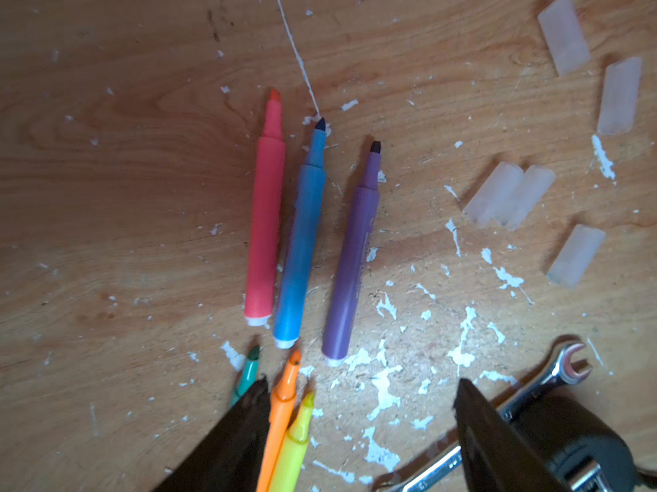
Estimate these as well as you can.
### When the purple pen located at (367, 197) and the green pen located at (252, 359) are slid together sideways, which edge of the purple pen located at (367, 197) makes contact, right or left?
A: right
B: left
B: left

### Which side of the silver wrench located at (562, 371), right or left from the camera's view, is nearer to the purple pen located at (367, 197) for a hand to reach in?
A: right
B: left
B: left

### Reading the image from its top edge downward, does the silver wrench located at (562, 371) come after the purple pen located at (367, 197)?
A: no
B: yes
B: yes

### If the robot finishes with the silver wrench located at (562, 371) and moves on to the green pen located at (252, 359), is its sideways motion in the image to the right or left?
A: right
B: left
B: left

